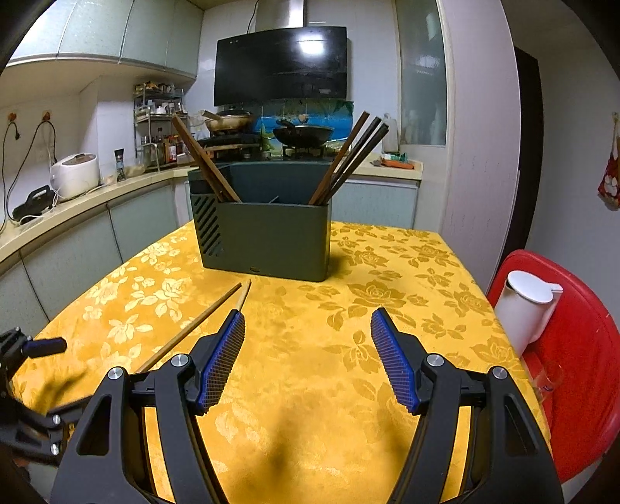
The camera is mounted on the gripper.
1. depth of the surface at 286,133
104 centimeters
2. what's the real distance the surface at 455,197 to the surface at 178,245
81 centimeters
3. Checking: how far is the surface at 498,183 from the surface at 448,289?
61 centimeters
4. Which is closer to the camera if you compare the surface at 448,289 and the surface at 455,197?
the surface at 448,289
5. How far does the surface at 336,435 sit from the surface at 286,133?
116 centimeters
